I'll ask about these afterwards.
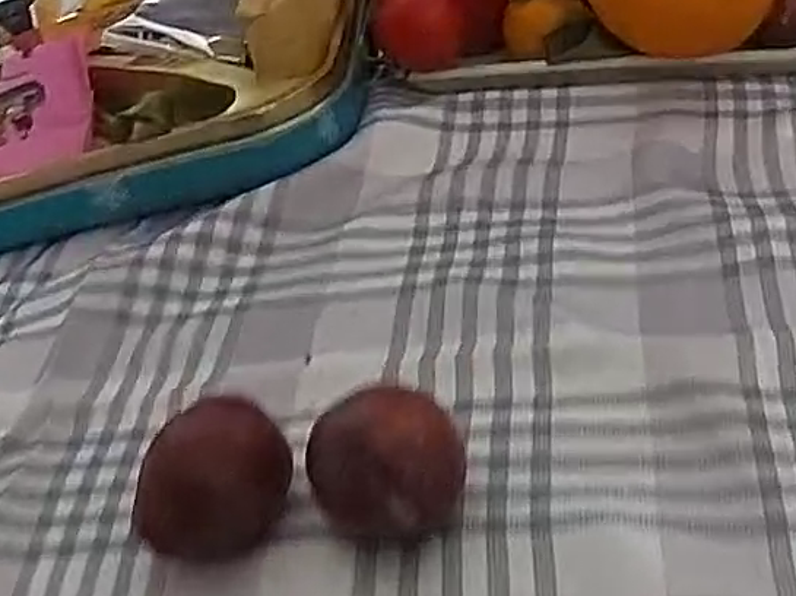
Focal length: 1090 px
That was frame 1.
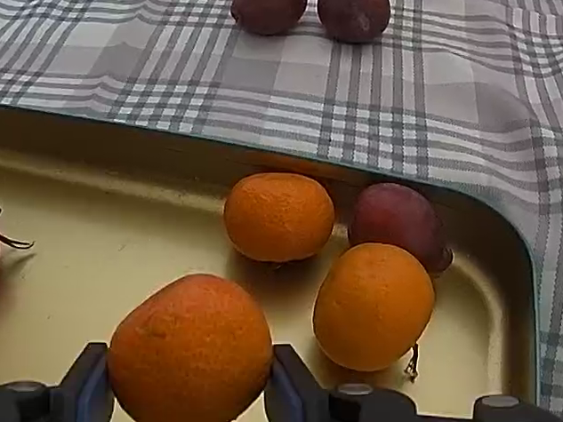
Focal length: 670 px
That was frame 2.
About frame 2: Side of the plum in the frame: right.
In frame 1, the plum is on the left.
